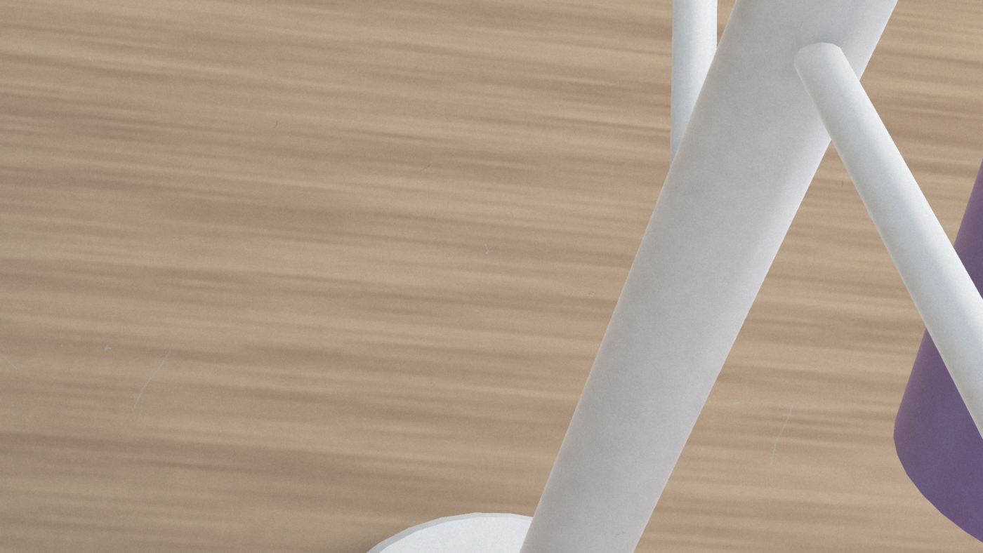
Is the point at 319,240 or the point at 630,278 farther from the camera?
the point at 319,240

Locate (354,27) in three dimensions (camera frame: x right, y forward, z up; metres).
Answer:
(-0.042, 0.642, 0.076)

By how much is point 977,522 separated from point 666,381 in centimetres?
6.6

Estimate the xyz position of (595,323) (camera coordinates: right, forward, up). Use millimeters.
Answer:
(29, 592, -13)

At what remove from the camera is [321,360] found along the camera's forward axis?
0.567 m

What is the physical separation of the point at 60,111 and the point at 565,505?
9.71 inches

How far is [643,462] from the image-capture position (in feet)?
1.309

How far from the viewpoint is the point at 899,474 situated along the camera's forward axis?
58.0 centimetres

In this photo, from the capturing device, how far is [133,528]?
20.75 inches

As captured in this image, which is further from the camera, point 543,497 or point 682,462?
point 682,462

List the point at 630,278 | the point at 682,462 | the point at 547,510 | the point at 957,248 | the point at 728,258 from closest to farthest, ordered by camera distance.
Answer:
1. the point at 728,258
2. the point at 630,278
3. the point at 957,248
4. the point at 547,510
5. the point at 682,462

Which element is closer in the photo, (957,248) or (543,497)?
(957,248)

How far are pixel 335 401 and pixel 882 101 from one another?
214 mm

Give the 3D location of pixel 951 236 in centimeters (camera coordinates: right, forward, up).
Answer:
(13.9, 63.6, 1.2)

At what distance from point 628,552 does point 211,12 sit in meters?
0.269

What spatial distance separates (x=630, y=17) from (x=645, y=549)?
192mm

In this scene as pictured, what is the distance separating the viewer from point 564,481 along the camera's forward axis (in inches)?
16.39

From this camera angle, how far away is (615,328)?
0.380 m

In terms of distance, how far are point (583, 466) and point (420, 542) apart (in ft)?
0.410

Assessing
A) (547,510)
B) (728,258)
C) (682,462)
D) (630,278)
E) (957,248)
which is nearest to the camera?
(728,258)

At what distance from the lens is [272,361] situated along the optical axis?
564 millimetres

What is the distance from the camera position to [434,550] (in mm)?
523

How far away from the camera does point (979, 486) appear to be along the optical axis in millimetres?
389
